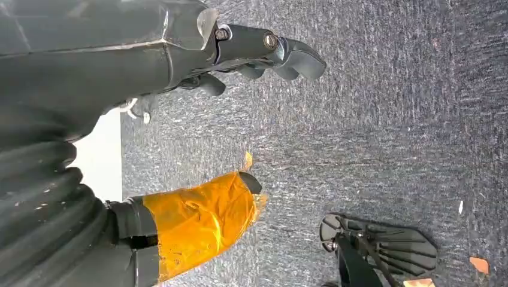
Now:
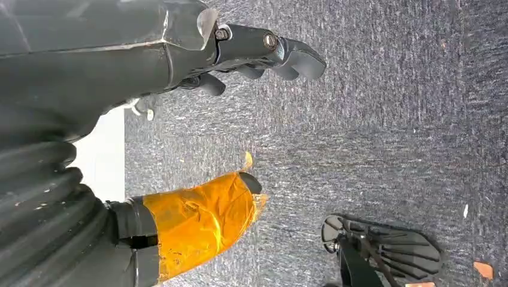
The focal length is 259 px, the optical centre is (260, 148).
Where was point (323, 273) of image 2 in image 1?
[322, 272]
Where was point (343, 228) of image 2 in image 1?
[341, 227]
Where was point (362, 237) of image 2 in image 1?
[359, 235]
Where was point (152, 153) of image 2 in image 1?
[149, 156]
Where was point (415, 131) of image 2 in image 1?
[409, 129]
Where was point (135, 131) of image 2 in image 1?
[131, 134]
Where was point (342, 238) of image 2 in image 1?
[341, 237]
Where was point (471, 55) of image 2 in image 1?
[462, 54]
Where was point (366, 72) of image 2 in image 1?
[360, 71]
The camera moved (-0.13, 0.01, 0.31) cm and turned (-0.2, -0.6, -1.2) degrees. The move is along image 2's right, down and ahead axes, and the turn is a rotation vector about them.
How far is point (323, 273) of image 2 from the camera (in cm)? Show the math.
In image 1: (322, 272)
Lens distortion: small
With the camera's turn undone = (322, 272) rotated by (0.2, 0.6, 1.2) degrees = (322, 272)
Shift in x = 322 − 323 = -1 px, too small to triangulate
Depth ≈ 64.8 cm
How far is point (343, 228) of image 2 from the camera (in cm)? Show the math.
In image 1: (341, 227)
Lens distortion: small
With the camera's turn undone = (341, 227) rotated by (0.2, 0.6, 1.2) degrees = (342, 228)
Shift in x = 342 − 343 = -1 px, too small to triangulate
Depth ≈ 60.1 cm
